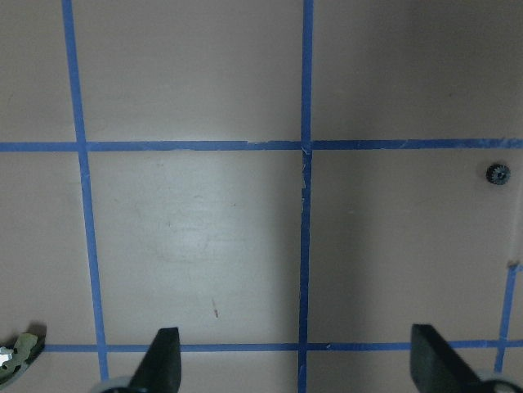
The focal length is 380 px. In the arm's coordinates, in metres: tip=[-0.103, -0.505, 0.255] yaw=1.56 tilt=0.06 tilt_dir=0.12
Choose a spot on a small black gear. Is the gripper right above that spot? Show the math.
Small black gear: pixel (498, 172)
Where the gripper would land: (274, 208)
Gap right in the picture ≈ 0.241 m
Gap up in the picture ≈ 0.035 m
Picture right, in the arm's axes = (cos(yaw), sin(yaw)) = (cos(1.56), sin(1.56)) = (0.011, 1.000)
Picture up, in the arm's axes = (-sin(yaw), cos(yaw)) = (-1.000, 0.011)
Move = gap right × picture right + gap up × picture up = 0.241 × (0.011, 1.000) + 0.035 × (-1.000, 0.011) = (-0.032, 0.241) m
Goal = tip + move = (-0.103, -0.505) + (-0.032, 0.241) = (-0.135, -0.264) m
Distance to move = √((-0.032)² + 0.241²) = 0.243 m
Lined up (within 0.02 m)? 0.243 ≥ 0.02, so no
